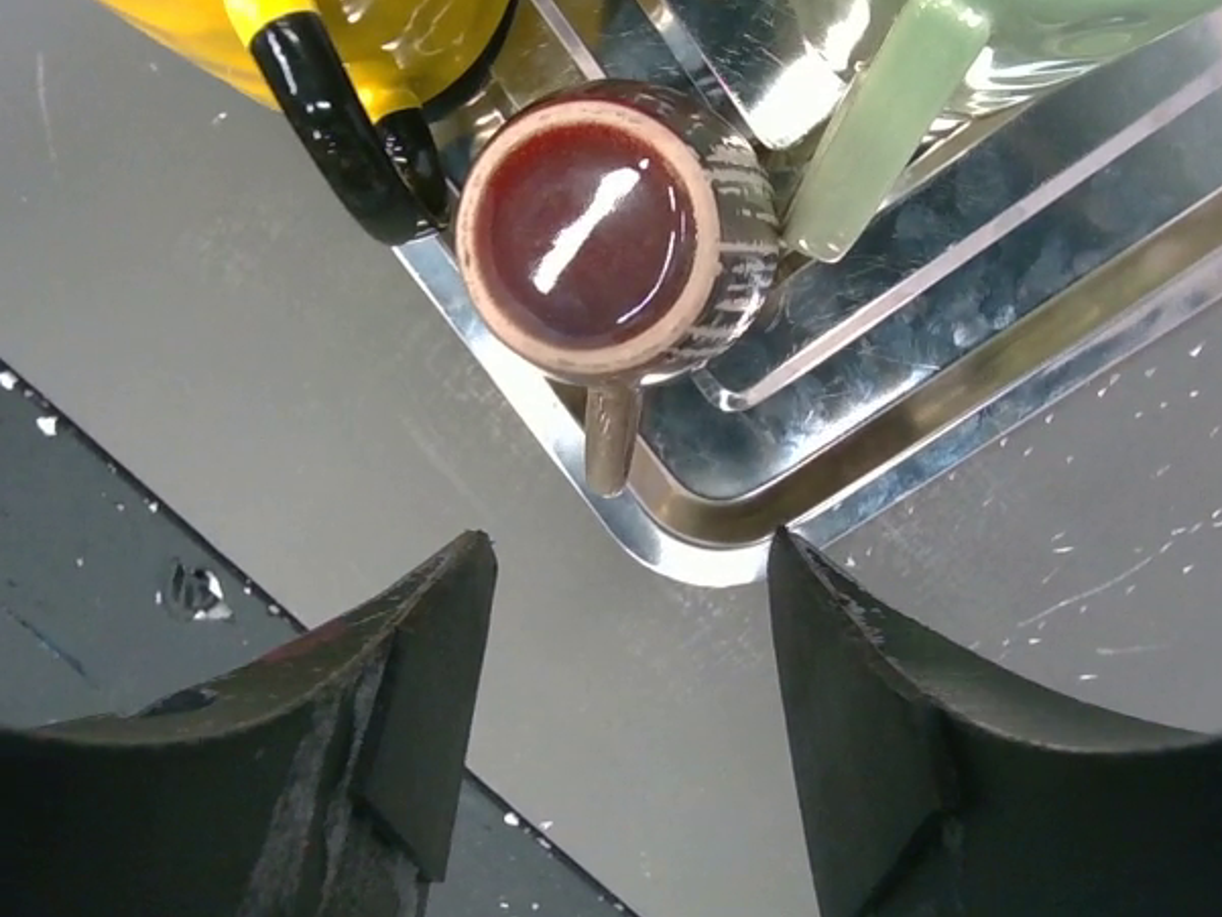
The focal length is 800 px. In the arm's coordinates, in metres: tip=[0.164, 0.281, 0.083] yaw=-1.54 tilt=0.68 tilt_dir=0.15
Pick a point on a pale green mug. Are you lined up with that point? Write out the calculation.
Pale green mug: pixel (946, 33)
Where the gripper would land if lowered straight down: (658, 464)
Gap right in the picture ~ 0.049 m
Gap up in the picture ~ 0.088 m
Picture right, in the arm's axes = (cos(yaw), sin(yaw)) = (cos(-1.54), sin(-1.54)) = (0.031, -1.000)
Picture up, in the arm's axes = (-sin(yaw), cos(yaw)) = (1.000, 0.031)
Move = gap right * picture right + gap up * picture up = 0.049 * (0.031, -1.000) + 0.088 * (1.000, 0.031) = (0.090, -0.046) m
Goal = tip + move = (0.164, 0.281) + (0.090, -0.046) = (0.254, 0.235) m
Distance to move = sqrt(0.090**2 + (-0.046)**2) = 0.101 m
Lined up (within 0.02 m)? 0.101 >= 0.02, so no
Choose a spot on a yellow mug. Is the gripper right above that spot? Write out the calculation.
Yellow mug: pixel (346, 37)
Where the gripper would land if lowered straight down: (658, 464)
Gap right in the picture ~ -0.055 m
Gap up in the picture ~ 0.094 m
Picture right, in the arm's axes = (cos(yaw), sin(yaw)) = (cos(-1.54), sin(-1.54)) = (0.031, -1.000)
Picture up, in the arm's axes = (-sin(yaw), cos(yaw)) = (1.000, 0.031)
Move = gap right * picture right + gap up * picture up = -0.055 * (0.031, -1.000) + 0.094 * (1.000, 0.031) = (0.092, 0.058) m
Goal = tip + move = (0.164, 0.281) + (0.092, 0.058) = (0.256, 0.339) m
Distance to move = sqrt(0.092**2 + 0.058**2) = 0.109 m
Lined up (within 0.02 m)? 0.109 >= 0.02, so no
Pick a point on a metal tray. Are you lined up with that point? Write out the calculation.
Metal tray: pixel (1060, 230)
Where the gripper would land if lowered straight down: (658, 464)
Gap right in the picture ~ 0.099 m
Gap up in the picture ~ 0.063 m
Picture right, in the arm's axes = (cos(yaw), sin(yaw)) = (cos(-1.54), sin(-1.54)) = (0.031, -1.000)
Picture up, in the arm's axes = (-sin(yaw), cos(yaw)) = (1.000, 0.031)
Move = gap right * picture right + gap up * picture up = 0.099 * (0.031, -1.000) + 0.063 * (1.000, 0.031) = (0.066, -0.097) m
Goal = tip + move = (0.164, 0.281) + (0.066, -0.097) = (0.230, 0.184) m
Distance to move = sqrt(0.066**2 + (-0.097)**2) = 0.117 m
Lined up (within 0.02 m)? 0.117 >= 0.02, so no
